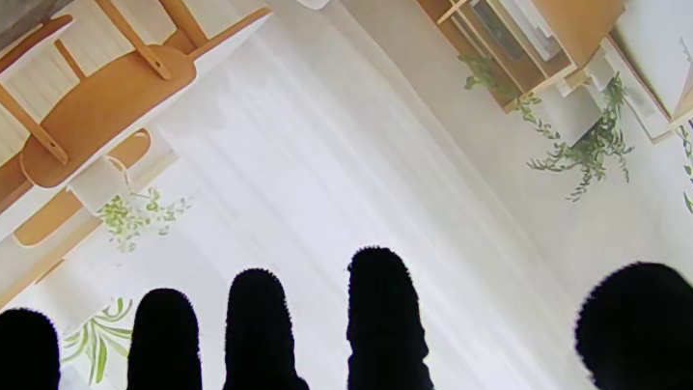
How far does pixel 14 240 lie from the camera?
1.382ft

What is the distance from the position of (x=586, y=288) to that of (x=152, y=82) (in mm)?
480

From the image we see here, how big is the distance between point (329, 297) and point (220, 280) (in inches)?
3.97

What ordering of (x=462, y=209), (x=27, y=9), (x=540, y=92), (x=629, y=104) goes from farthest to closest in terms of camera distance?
1. (x=629, y=104)
2. (x=540, y=92)
3. (x=462, y=209)
4. (x=27, y=9)

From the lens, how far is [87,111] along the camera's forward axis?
1.463ft

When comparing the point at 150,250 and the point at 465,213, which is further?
the point at 465,213

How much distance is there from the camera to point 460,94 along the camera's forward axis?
0.56m

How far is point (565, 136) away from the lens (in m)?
0.60

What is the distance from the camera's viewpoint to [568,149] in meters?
0.60

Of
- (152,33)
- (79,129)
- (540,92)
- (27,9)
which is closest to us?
(27,9)

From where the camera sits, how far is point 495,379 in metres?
0.51

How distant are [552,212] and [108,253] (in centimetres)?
44.1

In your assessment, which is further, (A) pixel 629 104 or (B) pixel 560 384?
(A) pixel 629 104

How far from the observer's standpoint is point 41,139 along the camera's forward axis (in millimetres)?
435

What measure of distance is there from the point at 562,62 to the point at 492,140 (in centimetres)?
12.8

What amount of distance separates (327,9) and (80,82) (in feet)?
0.80

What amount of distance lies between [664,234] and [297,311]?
450mm

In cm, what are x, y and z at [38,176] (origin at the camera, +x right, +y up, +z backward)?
(-26.7, 1.7, -43.1)

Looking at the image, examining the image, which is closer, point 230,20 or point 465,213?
point 230,20

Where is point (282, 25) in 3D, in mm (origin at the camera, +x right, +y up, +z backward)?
(-63, 160, -516)

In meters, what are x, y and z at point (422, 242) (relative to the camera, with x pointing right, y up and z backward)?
(0.071, -0.047, -0.516)

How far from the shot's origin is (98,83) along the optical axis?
45.3cm

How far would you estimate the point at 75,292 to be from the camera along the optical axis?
425 mm
